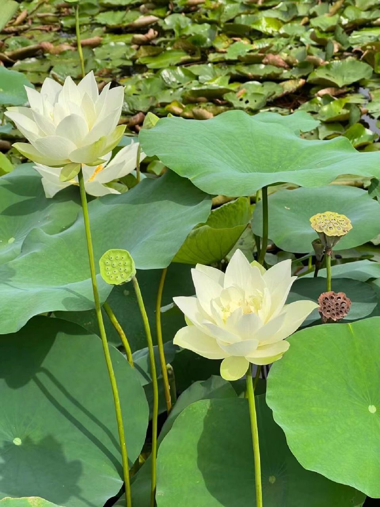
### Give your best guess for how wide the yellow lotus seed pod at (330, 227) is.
0.2ft

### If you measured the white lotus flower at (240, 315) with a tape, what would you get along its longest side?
0.7ft

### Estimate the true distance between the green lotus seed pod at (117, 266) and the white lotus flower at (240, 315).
0.6ft

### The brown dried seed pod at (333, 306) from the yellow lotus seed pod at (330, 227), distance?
0.4ft

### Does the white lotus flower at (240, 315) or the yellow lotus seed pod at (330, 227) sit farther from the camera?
the yellow lotus seed pod

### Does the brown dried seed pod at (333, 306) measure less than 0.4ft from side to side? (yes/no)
yes

